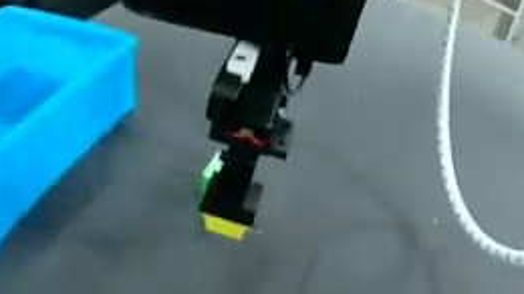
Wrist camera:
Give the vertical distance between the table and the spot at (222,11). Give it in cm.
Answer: 16.5
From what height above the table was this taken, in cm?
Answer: 23.4
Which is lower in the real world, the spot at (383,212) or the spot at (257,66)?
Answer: spot at (383,212)
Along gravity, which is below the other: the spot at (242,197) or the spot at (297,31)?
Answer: spot at (242,197)
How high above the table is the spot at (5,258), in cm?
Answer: 0.0
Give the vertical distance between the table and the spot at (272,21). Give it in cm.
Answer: 16.5
